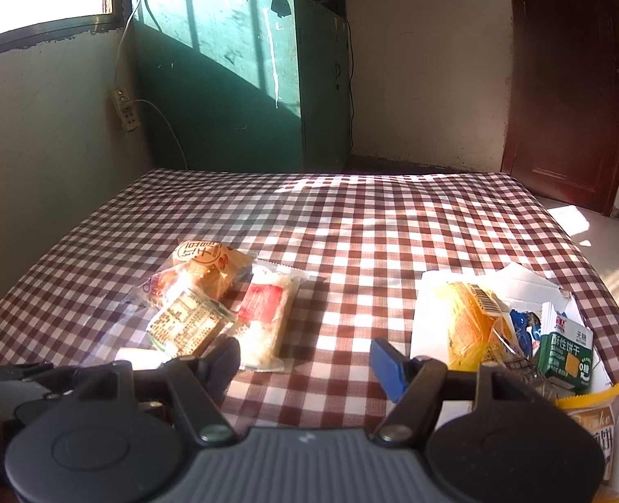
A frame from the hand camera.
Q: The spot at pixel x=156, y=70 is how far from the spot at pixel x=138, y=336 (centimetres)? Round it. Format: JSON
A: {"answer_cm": 92}
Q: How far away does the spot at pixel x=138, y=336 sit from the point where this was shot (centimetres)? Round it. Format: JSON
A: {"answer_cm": 25}
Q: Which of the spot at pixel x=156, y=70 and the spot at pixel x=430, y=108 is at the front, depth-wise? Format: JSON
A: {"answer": "spot at pixel x=156, y=70"}
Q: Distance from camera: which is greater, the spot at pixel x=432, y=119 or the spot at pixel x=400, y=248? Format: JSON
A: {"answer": "spot at pixel x=432, y=119"}
